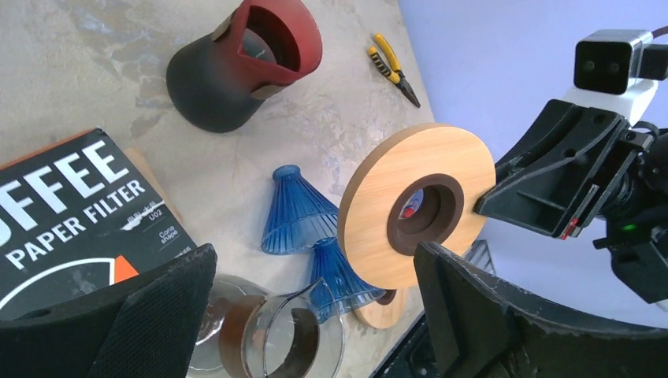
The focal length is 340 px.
[request] The round wooden collar at (435, 159), left or right of the fingertips, and how much? Measure in cm. Just the number. Use signs: + is left.
[reply] -6.6
[request] How far does the TCP still need to travel forward to reach the level of the round wooden collar at (435, 159)? Measure in cm. Just the number.
[reply] 7.0
